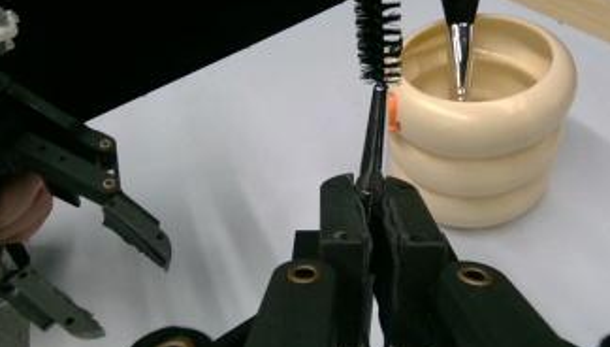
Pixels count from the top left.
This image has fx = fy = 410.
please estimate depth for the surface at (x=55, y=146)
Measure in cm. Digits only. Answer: 20.4
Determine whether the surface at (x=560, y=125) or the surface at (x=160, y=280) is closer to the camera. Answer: surface at (x=560, y=125)
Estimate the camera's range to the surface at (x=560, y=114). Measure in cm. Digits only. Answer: 19.4
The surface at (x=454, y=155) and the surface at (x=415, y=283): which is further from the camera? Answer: surface at (x=454, y=155)
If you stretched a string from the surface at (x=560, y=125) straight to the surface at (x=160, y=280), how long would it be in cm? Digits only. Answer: 27.3
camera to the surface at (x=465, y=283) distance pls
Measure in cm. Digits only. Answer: 6.6
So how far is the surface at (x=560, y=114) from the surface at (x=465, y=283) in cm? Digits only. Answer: 16.9
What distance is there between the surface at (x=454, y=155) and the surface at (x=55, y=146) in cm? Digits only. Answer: 19.8
